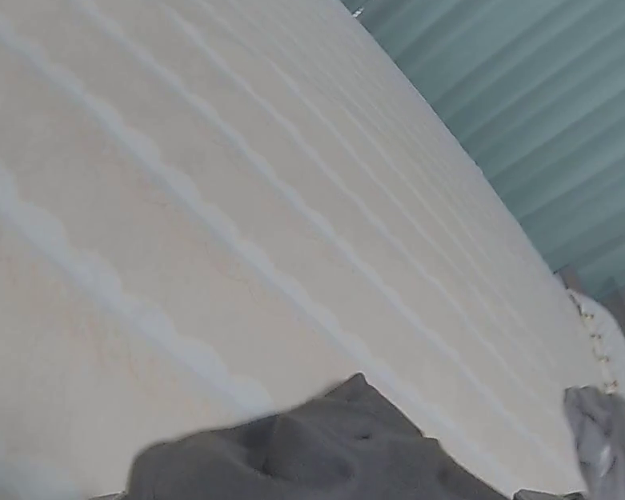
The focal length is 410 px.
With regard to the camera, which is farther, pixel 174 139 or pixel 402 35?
pixel 402 35

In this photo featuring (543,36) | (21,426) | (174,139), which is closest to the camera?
(21,426)

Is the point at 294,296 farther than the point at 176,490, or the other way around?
the point at 294,296

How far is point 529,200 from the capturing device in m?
1.523

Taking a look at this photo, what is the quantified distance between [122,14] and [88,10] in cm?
3.0

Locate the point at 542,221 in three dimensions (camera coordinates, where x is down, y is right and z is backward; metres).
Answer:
(-0.134, 0.929, -1.555)

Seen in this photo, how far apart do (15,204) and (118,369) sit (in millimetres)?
78

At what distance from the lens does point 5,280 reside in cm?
12.8

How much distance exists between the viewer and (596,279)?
162.3cm

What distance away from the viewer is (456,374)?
33.2 centimetres

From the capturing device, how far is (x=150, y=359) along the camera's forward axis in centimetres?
15.4

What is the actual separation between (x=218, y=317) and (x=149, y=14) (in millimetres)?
253

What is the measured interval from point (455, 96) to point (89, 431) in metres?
1.539

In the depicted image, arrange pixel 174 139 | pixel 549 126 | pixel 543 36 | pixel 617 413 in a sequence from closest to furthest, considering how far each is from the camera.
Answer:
pixel 174 139 < pixel 617 413 < pixel 543 36 < pixel 549 126

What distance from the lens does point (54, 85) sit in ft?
0.623

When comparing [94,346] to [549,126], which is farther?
[549,126]

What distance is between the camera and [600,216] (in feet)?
4.822

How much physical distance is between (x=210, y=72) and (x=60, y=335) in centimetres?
24.2

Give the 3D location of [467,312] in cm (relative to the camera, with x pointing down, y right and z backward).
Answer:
(6.6, 16.9, -42.9)

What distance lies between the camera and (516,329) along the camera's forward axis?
549mm

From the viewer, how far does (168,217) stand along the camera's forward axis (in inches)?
7.93

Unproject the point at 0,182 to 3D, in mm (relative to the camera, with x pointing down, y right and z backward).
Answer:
(-30, -125, -144)

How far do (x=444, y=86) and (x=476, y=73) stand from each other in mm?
121
